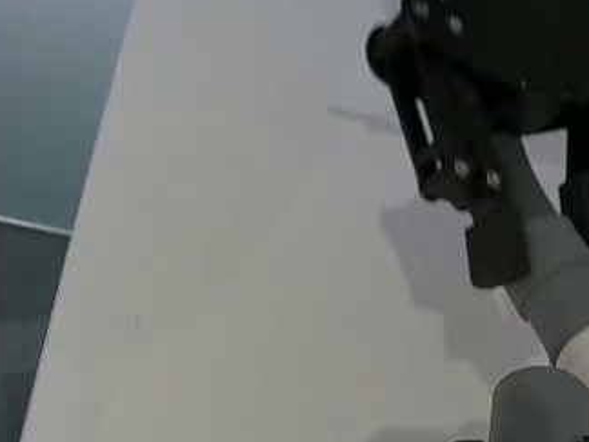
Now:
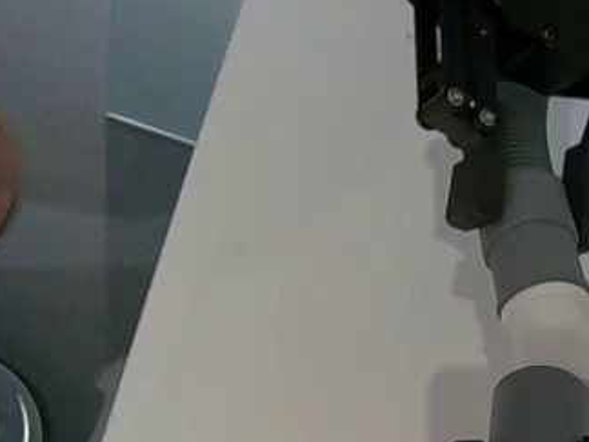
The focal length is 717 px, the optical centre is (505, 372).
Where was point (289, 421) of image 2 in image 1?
out of view
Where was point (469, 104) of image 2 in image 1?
moved
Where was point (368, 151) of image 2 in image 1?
[273, 214]
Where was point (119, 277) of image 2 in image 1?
[14, 384]
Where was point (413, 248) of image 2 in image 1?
[333, 306]
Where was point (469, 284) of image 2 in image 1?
[397, 337]
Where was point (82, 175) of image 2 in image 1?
out of view
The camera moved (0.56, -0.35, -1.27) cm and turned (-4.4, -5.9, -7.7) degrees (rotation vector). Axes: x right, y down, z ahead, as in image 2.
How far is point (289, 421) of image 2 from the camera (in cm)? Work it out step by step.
Same point in image 1: out of view, so can't triangulate
Estimated depth ≈ 28.8 cm
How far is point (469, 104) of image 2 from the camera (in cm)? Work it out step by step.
Same point in image 1: it moved, so can't triangulate
Estimated depth ≈ 19.8 cm
